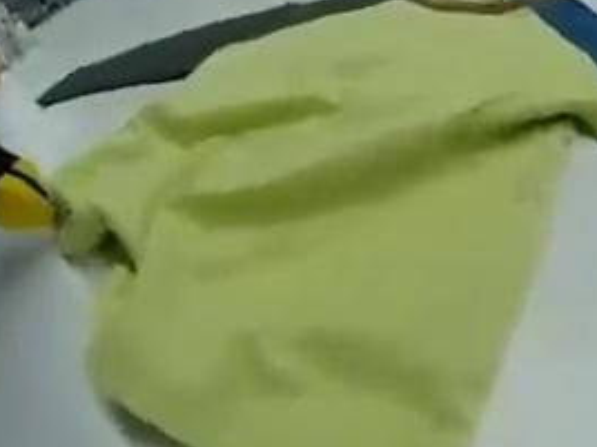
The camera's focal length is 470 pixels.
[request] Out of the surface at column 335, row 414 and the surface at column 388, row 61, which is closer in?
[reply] The surface at column 335, row 414.
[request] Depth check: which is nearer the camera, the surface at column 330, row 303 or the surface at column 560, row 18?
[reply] The surface at column 330, row 303.
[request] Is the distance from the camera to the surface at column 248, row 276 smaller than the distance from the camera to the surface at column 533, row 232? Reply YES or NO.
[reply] NO.
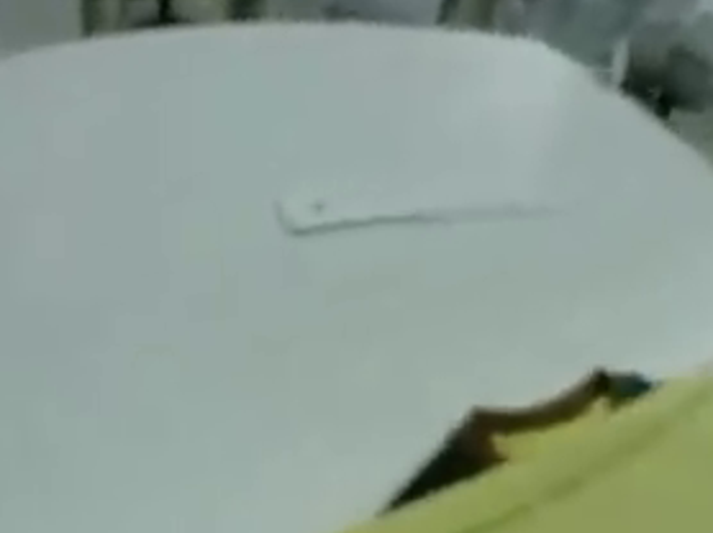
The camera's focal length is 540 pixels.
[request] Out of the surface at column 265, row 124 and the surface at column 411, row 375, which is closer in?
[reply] The surface at column 411, row 375.
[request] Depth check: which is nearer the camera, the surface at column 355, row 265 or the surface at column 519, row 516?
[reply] The surface at column 519, row 516.
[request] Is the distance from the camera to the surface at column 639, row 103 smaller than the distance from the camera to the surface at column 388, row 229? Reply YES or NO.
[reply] NO.
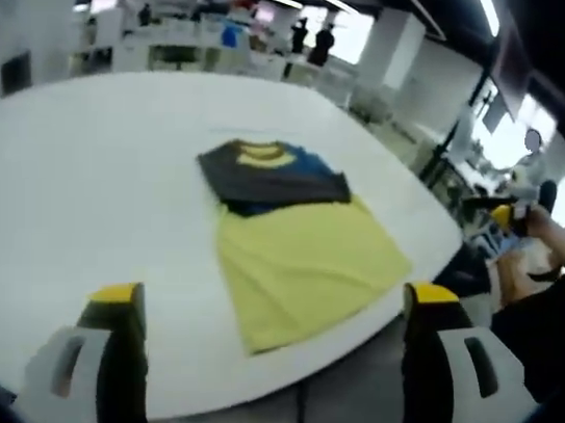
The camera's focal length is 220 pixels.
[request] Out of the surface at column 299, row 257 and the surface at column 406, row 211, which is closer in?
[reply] The surface at column 299, row 257.
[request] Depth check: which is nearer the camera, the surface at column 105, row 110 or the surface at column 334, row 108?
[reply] The surface at column 105, row 110.
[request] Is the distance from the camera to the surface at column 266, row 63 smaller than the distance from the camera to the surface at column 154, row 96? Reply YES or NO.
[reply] NO.
